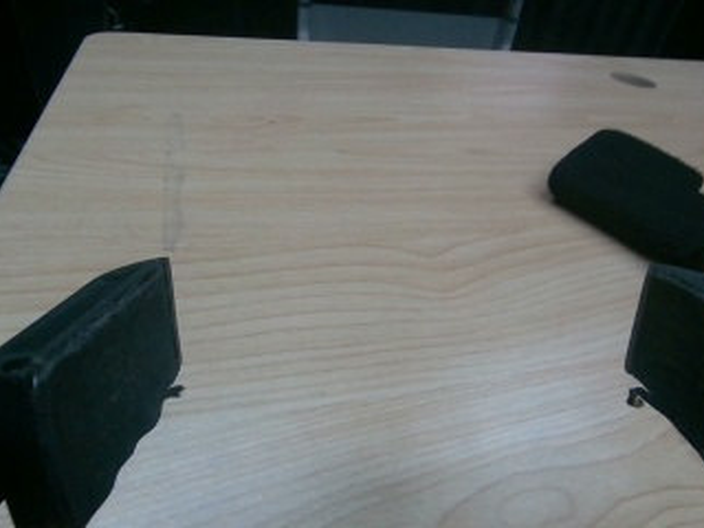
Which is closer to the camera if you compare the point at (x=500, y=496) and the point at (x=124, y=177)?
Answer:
The point at (x=500, y=496)
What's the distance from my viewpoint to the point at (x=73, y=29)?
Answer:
0.929 m
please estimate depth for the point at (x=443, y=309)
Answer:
0.205 m
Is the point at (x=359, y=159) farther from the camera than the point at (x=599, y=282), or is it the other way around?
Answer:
The point at (x=359, y=159)
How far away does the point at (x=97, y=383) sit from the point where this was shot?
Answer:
0.065 m
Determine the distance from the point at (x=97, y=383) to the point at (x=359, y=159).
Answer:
0.255 m
